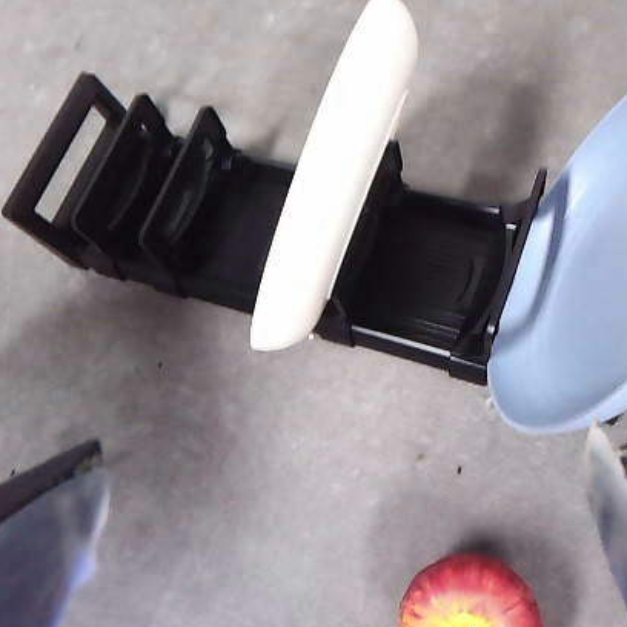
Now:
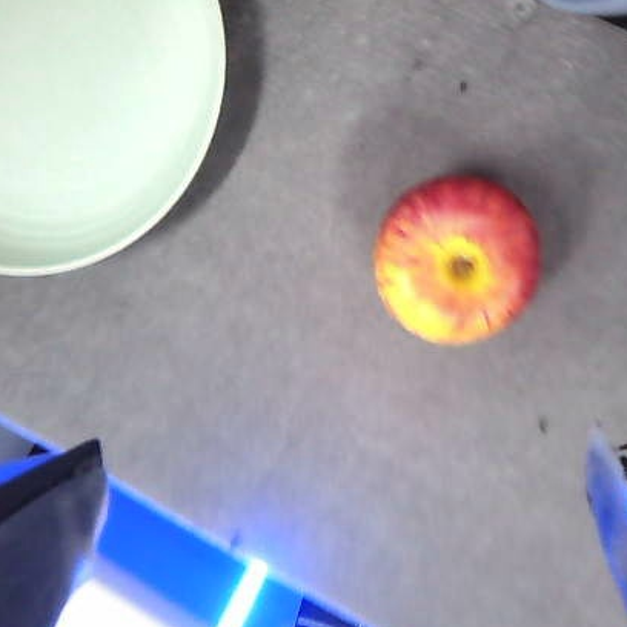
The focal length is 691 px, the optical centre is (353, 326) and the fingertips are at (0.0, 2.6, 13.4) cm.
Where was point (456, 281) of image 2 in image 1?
out of view
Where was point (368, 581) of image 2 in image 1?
out of view
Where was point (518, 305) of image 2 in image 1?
out of view
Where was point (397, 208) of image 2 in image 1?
[410, 590]
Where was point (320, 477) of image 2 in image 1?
out of view
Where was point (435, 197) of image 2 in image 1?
[439, 580]
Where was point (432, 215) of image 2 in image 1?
[439, 597]
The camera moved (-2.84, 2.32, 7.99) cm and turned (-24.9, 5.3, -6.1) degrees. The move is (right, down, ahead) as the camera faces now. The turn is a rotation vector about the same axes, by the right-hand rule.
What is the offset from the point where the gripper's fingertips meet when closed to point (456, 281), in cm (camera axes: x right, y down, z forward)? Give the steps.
Same point in image 1: out of view, so can't triangulate
Depth ~ 27.9 cm
Right of the camera = (x - centre x) * depth / focal length = (456 - 353) * 27.9 / 691 = 4.2 cm
Down from the camera = (y - centre y) * depth / focal length = (281 - 326) * 27.9 / 691 = -1.8 cm
Offset = (right, down, depth) - fingertips = (4.2, -1.8, 27.9) - (0.0, 2.6, 13.4) = (4.2, -4.4, 14.5) cm
Is that point where the fingertips would close? no
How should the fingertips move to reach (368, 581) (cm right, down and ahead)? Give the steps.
Same point in image 1: out of view, so can't triangulate
Depth ~ 34.7 cm
Right of the camera = (x - centre x) * depth / focal length = (368 - 353) * 34.7 / 691 = 0.8 cm
Down from the camera = (y - centre y) * depth / focal length = (581 - 326) * 34.7 / 691 = 12.8 cm
Offset = (right, down, depth) - fingertips = (0.8, 12.8, 34.7) - (0.0, 2.6, 13.4) = (0.8, 10.2, 21.3) cm
Is that point where the fingertips would close? no
